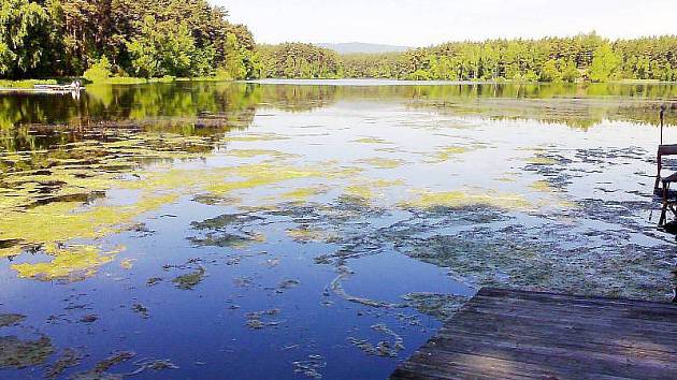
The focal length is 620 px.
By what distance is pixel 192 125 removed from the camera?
23.7 m

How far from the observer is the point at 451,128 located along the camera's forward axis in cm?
2350

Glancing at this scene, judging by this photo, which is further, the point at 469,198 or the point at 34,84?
the point at 34,84

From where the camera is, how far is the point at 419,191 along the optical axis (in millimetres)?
11500

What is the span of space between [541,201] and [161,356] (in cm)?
766

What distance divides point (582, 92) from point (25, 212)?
60.8 m

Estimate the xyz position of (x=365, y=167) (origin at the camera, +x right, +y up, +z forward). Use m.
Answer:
(0.63, 0.51, 14.20)

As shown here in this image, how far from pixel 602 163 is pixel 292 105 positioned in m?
24.0

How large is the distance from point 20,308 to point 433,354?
4128 mm

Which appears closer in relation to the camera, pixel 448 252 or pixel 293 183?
pixel 448 252

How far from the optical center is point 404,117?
28.6 meters

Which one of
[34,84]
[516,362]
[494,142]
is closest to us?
[516,362]

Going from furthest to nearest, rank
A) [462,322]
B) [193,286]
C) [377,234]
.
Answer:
[377,234]
[193,286]
[462,322]

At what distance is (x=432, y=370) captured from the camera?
12.5ft

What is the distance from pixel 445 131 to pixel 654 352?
18642 mm

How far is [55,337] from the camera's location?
5324 mm

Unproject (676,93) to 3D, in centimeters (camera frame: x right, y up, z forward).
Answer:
(3062, 871, 5594)

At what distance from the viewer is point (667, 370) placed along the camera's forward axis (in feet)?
12.2

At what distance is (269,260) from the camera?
24.7 feet

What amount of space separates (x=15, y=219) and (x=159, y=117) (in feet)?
60.2

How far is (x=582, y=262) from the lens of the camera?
7410 millimetres

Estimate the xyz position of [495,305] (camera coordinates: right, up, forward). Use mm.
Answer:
(1291, -947, 5062)

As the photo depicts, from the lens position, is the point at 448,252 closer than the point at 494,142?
Yes
